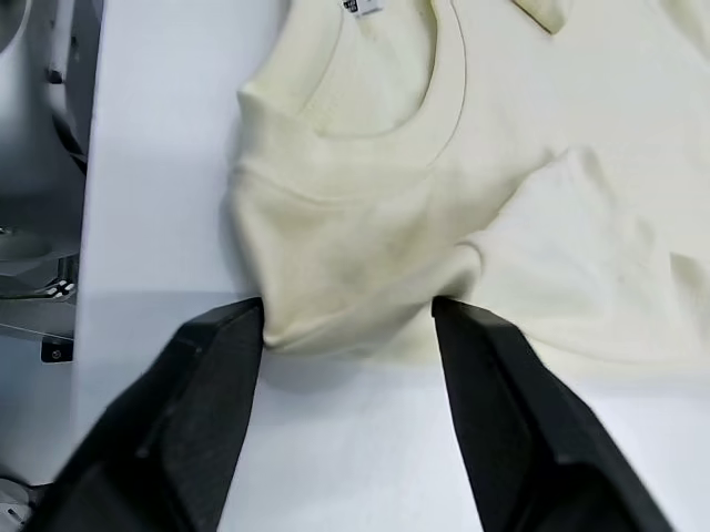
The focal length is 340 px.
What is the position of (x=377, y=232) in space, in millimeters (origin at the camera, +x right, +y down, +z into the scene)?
(8, -18, 114)

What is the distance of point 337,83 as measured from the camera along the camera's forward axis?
0.12 metres

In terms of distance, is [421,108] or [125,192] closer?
[125,192]

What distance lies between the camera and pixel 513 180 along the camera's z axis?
0.14 metres

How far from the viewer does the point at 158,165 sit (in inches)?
4.13

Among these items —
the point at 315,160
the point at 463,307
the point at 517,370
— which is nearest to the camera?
the point at 517,370

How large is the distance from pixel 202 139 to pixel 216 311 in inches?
2.50

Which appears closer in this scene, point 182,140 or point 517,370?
point 517,370

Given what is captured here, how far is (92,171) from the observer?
10.0cm

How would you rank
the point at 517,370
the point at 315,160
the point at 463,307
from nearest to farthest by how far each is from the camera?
1. the point at 517,370
2. the point at 463,307
3. the point at 315,160

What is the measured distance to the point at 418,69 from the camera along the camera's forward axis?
139 millimetres

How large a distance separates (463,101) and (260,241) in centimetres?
10.8

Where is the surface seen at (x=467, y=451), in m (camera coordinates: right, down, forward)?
(0.026, 0.038, 0.077)

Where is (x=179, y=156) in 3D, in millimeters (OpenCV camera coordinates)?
(-55, -40, 107)

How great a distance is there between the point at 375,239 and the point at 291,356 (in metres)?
0.05

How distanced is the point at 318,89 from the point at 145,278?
0.280 ft

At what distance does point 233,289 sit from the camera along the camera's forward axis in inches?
4.02

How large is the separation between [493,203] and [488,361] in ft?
0.30

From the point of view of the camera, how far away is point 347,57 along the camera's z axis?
123mm

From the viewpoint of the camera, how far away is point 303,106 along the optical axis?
0.12 metres

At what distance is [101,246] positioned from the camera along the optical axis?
0.10 m

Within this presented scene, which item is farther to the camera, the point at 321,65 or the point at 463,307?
the point at 321,65
